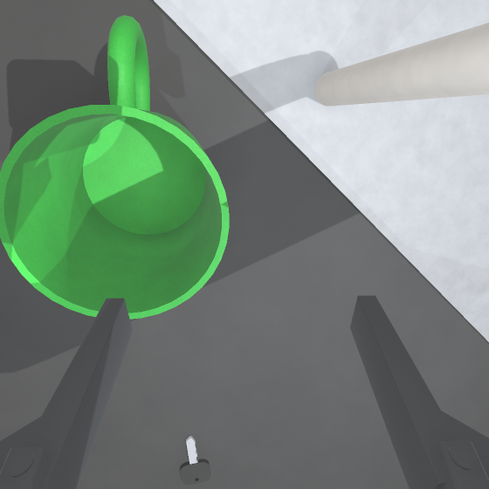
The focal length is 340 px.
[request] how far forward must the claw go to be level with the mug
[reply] Still 0.130 m.
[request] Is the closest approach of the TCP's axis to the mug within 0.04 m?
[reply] nope
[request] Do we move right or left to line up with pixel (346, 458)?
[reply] The answer is right.
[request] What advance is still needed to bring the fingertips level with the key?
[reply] 0.078 m forward.
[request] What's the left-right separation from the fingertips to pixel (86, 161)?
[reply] From here, 0.098 m left.
